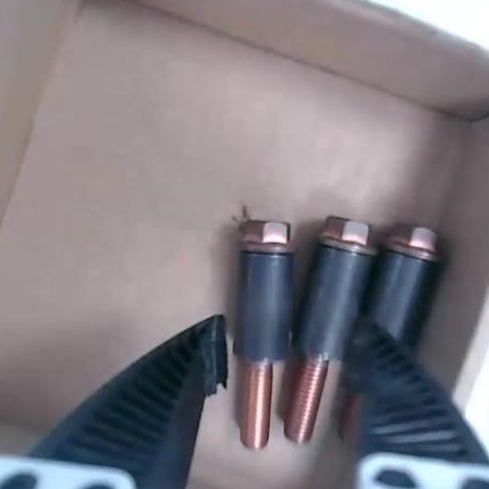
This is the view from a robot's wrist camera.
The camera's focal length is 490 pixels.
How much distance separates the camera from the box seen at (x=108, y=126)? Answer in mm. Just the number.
163
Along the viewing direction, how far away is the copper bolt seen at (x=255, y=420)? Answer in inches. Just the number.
6
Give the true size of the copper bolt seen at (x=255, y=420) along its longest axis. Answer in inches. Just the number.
1
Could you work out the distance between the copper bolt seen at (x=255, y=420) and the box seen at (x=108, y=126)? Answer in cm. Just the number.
11
